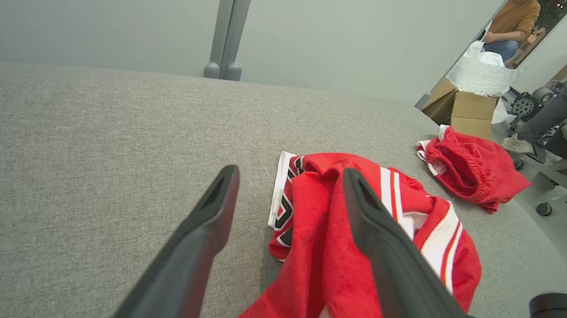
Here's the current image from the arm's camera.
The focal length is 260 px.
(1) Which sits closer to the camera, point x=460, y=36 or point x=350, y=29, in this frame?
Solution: point x=350, y=29
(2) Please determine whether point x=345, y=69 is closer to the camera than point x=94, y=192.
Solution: no
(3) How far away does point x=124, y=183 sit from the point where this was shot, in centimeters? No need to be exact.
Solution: 20 centimetres
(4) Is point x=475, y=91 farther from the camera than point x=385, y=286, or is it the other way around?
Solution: point x=475, y=91
